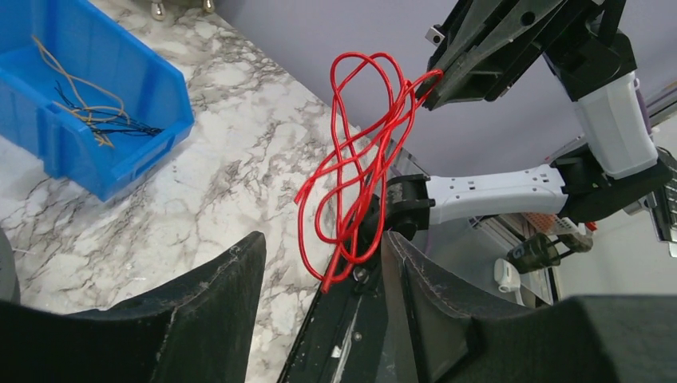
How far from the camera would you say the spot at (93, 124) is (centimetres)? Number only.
43.7
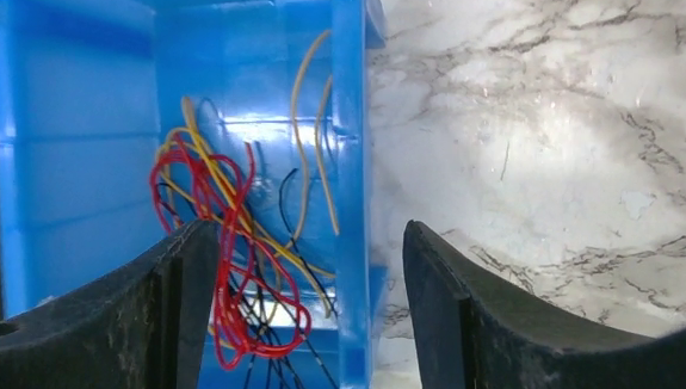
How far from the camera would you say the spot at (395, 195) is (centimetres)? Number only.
29.1
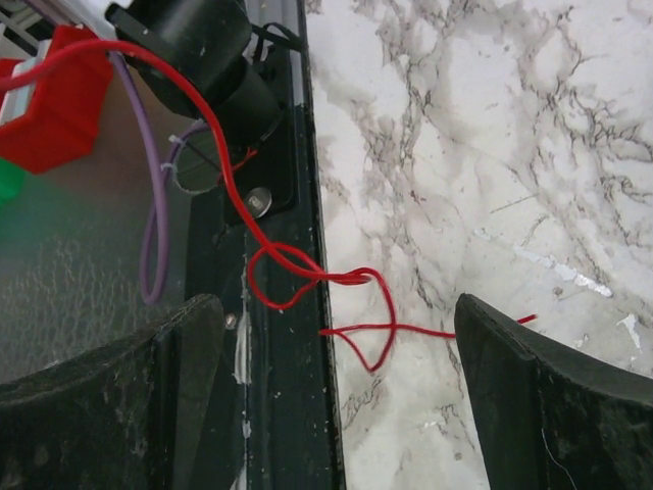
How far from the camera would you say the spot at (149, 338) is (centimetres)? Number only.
10.5
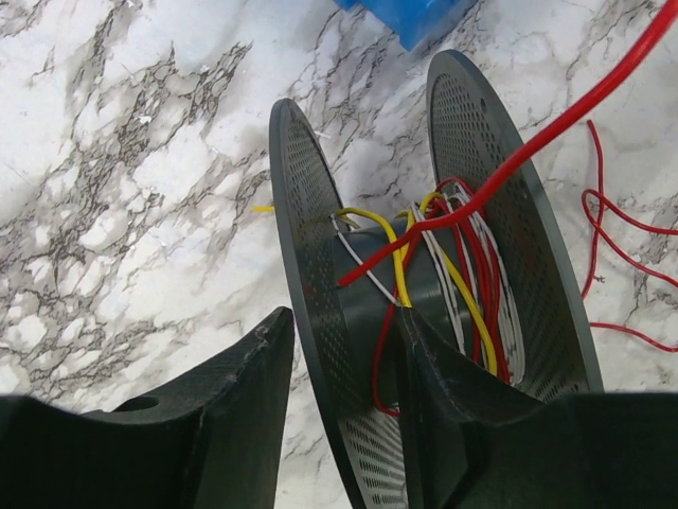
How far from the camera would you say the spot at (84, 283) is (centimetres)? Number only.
33.6
